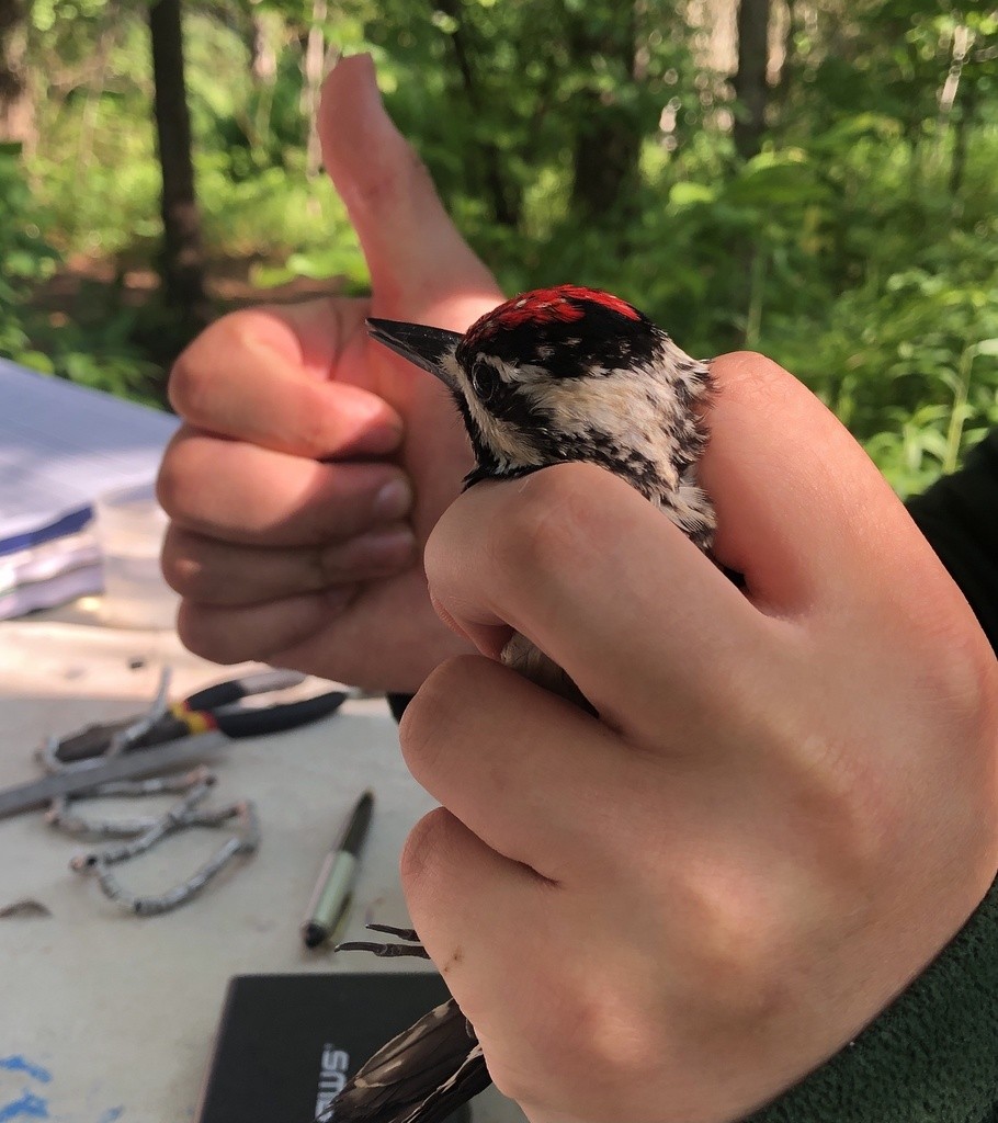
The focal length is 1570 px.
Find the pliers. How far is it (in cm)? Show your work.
Pixel: (199, 717)
Opposite edges: (44, 751), (349, 693)
Size in the image = sqrt((349 - 44)**2 + (751 - 693)**2) = 310 px
Physical size ~ 14.8 cm
Depth = focal length * physical size / size in the image = 1570 * 14.8 / 310 = 75.0 cm
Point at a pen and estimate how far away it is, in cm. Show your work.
Pixel: (337, 877)
Opposite edges: (310, 946), (370, 792)
Size in the image = sqrt((370 - 310)**2 + (946 - 792)**2) = 165 px
Physical size ~ 6.8 cm
Depth = focal length * physical size / size in the image = 1570 * 6.8 / 165 = 64.7 cm
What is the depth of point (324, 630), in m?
0.763
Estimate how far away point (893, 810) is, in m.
0.462
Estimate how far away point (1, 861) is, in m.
0.666
